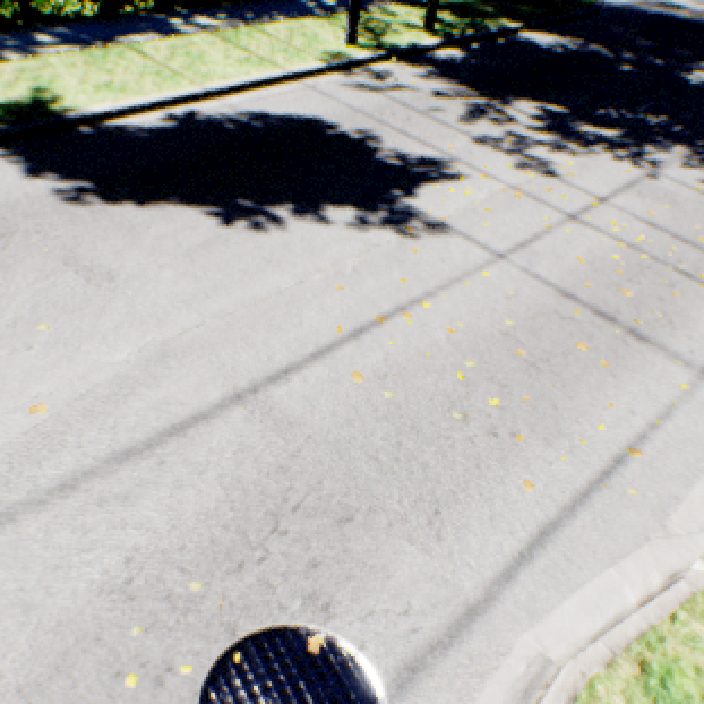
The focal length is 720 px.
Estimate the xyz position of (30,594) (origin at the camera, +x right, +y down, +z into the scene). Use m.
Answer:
(-2.09, 1.58, 4.51)

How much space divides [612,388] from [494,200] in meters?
3.88

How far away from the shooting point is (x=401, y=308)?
25.6ft

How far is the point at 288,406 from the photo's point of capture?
634 cm

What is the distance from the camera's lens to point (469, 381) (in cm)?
699

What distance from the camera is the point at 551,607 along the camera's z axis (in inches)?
200

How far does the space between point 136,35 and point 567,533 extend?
11163mm

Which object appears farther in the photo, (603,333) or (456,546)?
(603,333)

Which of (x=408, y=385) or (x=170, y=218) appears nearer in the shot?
(x=408, y=385)

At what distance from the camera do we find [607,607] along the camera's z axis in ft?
16.8

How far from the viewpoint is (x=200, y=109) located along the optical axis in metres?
11.1

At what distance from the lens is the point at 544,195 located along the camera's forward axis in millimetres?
10601

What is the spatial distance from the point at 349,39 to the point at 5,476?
11.2 metres

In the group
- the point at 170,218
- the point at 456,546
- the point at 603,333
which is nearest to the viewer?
the point at 456,546

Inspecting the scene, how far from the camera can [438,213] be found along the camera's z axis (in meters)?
9.66

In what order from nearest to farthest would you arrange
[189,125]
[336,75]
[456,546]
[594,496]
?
[456,546] < [594,496] < [189,125] < [336,75]

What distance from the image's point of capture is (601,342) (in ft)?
25.8

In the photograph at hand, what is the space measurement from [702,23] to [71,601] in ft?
72.7

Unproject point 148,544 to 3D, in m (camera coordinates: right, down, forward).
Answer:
(-1.44, 1.38, 4.97)

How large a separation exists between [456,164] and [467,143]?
854mm

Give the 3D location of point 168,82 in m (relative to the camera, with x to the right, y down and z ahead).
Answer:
(-2.76, -3.95, 11.43)

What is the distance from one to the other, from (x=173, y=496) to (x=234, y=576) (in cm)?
84

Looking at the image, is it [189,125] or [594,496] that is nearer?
[594,496]
